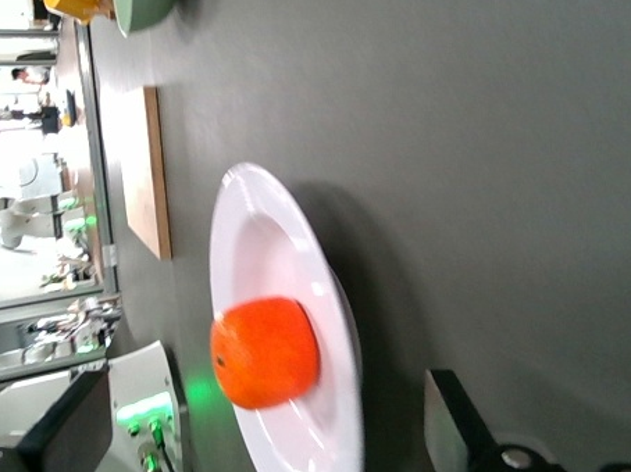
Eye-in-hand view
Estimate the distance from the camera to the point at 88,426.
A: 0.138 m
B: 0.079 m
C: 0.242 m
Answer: A: 0.138 m
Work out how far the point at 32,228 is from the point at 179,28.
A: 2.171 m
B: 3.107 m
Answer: A: 2.171 m
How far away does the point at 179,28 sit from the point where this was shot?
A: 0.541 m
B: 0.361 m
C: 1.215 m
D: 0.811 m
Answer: A: 0.541 m
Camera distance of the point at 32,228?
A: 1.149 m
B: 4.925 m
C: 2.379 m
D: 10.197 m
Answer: C: 2.379 m
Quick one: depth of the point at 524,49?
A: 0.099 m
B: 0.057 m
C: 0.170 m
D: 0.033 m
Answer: C: 0.170 m
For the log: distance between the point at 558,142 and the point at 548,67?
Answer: 0.023 m
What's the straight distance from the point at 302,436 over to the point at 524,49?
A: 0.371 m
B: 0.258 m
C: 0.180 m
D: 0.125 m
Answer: B: 0.258 m
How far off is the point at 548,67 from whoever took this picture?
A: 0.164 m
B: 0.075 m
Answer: A: 0.164 m
